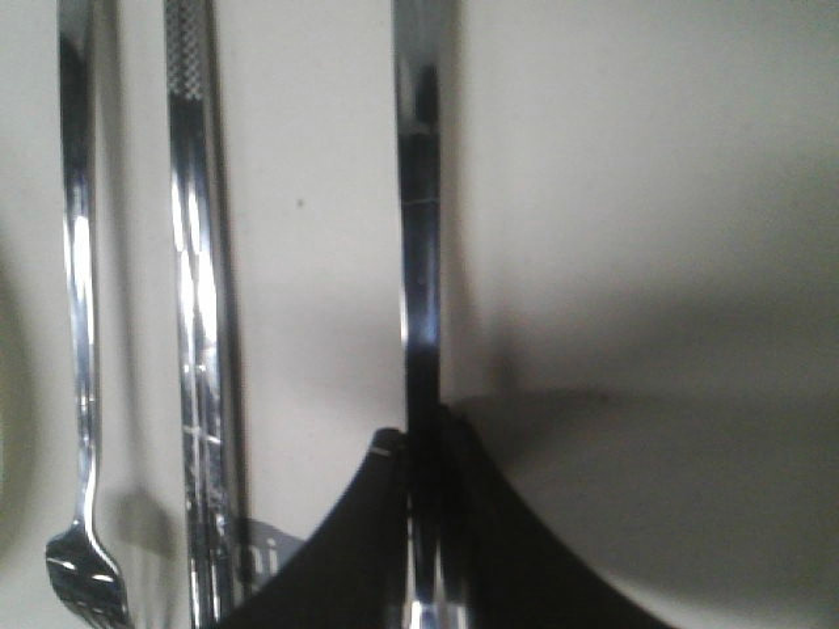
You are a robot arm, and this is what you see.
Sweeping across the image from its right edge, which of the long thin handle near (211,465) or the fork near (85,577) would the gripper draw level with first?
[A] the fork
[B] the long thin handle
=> [B] the long thin handle
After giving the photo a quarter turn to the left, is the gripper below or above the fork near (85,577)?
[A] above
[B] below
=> [A] above
